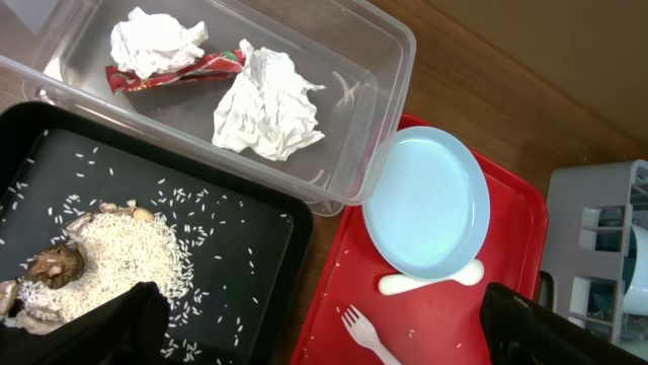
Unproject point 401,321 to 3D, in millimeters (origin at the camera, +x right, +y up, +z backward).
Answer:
(90, -161, -383)

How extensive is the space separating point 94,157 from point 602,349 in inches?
14.22

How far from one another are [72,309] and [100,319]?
0.275 metres

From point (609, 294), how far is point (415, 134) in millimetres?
295

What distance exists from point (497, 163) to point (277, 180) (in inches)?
13.49

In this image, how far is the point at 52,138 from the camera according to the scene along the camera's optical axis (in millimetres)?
292

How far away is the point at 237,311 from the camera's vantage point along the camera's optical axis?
0.325 metres

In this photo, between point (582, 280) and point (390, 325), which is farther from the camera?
point (582, 280)

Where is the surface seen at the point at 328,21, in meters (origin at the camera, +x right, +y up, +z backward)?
(0.004, 0.167, -0.338)

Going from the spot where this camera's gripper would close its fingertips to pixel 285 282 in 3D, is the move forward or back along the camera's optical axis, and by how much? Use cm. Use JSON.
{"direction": "forward", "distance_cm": 24.0}

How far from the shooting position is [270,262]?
0.343 metres

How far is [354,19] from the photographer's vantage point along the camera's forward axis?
319 mm

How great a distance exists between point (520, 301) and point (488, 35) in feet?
1.712

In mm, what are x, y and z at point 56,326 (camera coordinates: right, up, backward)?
(-224, -119, -271)

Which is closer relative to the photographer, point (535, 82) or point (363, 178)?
point (363, 178)

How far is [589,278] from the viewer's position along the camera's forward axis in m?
0.408

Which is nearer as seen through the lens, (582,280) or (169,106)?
(169,106)

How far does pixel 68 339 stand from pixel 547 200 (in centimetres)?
58.0

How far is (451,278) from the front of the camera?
1.328 feet

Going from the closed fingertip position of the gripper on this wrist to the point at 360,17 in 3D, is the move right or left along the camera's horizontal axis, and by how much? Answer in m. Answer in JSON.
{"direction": "right", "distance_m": 0.036}

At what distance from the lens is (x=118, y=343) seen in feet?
0.246

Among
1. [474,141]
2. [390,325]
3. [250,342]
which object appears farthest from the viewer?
[474,141]

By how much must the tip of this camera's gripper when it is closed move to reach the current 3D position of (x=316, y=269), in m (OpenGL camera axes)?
(-0.008, -0.059, -0.263)

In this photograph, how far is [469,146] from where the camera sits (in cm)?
45.8

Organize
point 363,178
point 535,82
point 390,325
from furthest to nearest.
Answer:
point 535,82, point 390,325, point 363,178

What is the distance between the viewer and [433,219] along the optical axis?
1.361 ft

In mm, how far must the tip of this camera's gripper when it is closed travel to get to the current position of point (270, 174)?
194
